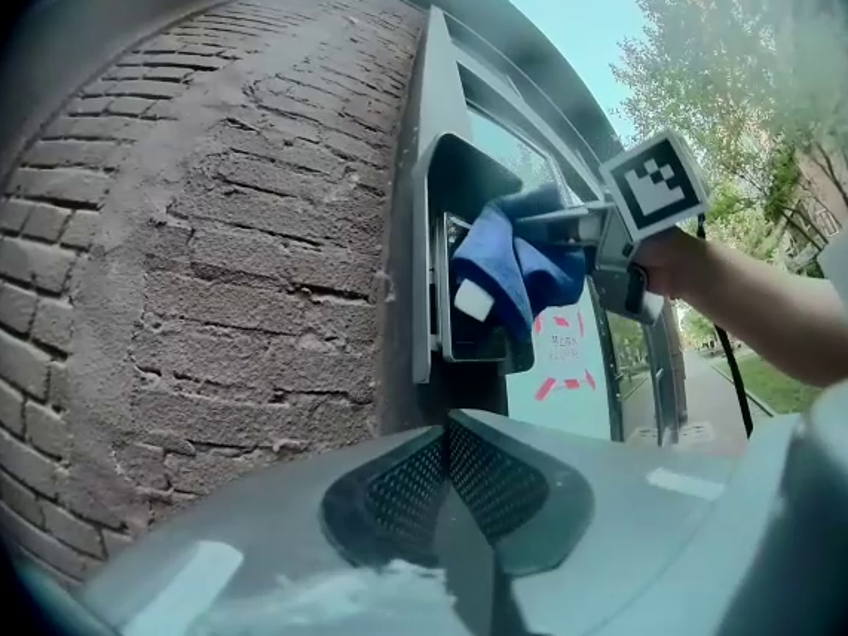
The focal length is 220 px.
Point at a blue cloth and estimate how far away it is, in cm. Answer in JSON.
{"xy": [527, 277], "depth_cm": 21.7}
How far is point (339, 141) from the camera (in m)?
0.347
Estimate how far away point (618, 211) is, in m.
0.144
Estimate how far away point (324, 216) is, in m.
0.299
